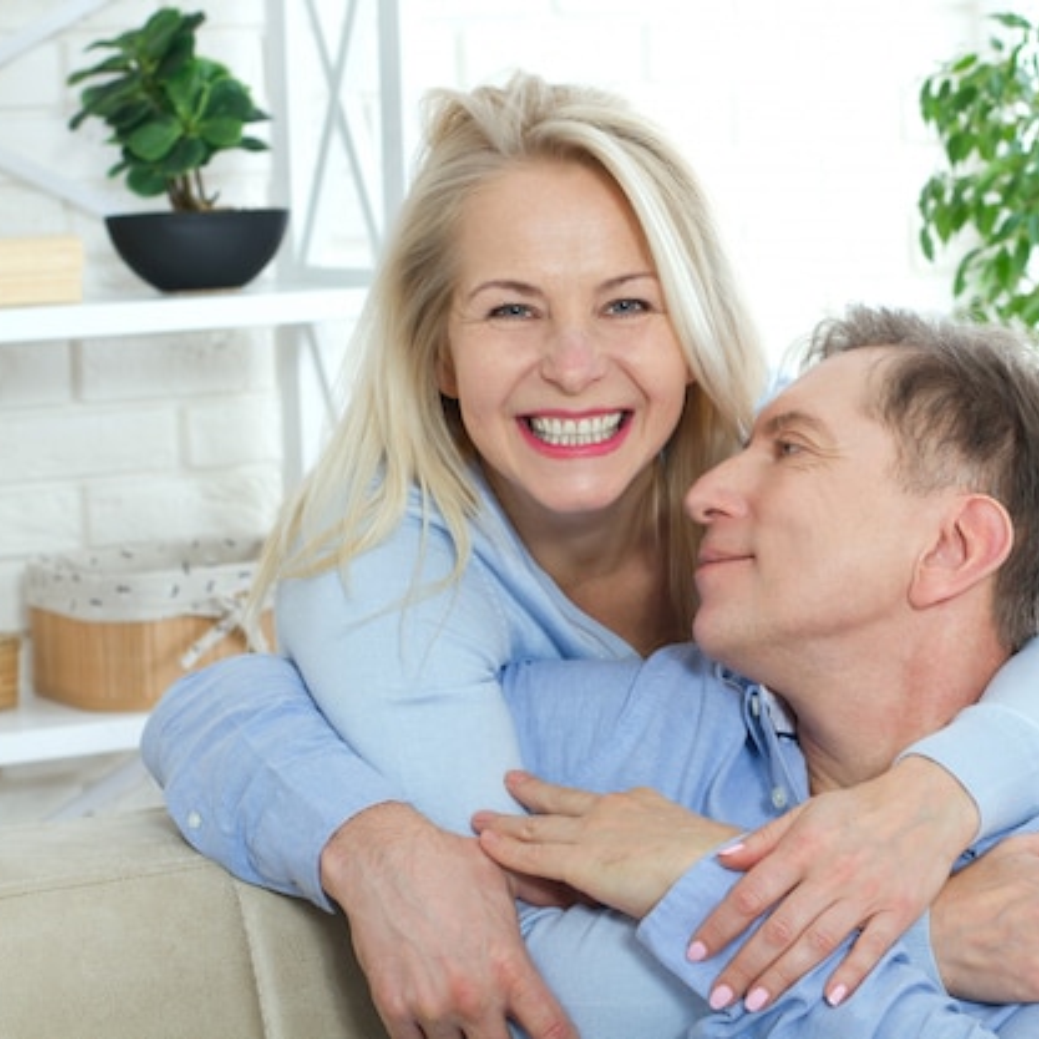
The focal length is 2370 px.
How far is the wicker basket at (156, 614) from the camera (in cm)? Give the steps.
Edges: (29, 638), (248, 638)
Actual size ≈ 23.8 cm
Size in the image = 248 − 29 = 219 px
Depth = focal length × actual size / size in the image = 2370 × 23.8 / 219 = 257.6 cm
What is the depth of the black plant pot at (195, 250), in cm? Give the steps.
Edges: (107, 233), (286, 227)
Actual size ≈ 19.1 cm
Size in the image = √((286 − 107)² + (233 − 227)²) = 179 px
Depth = focal length × actual size / size in the image = 2370 × 19.1 / 179 = 252.9 cm
